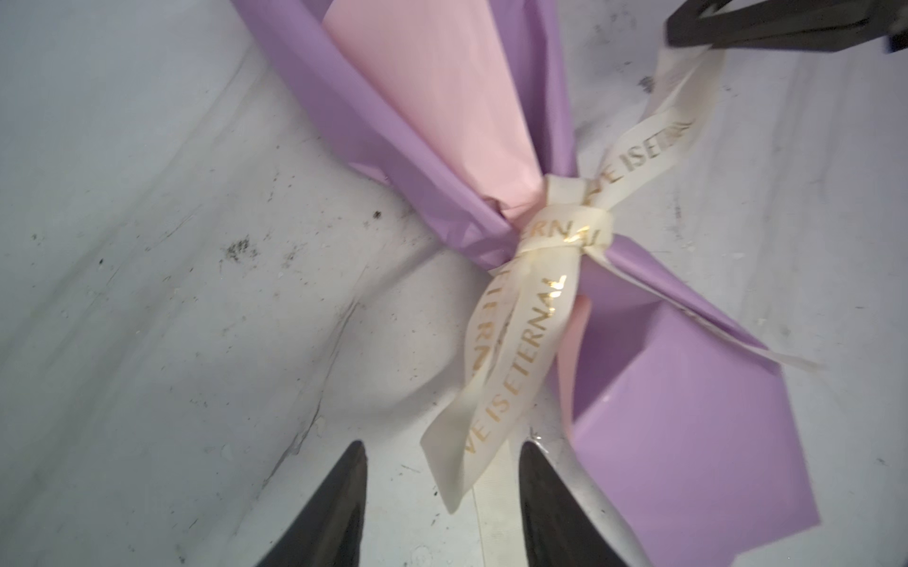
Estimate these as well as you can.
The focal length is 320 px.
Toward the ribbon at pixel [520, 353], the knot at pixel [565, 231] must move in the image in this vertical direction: down.
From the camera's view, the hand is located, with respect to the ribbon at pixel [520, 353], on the left.
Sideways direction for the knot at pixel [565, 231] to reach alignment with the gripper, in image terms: left.
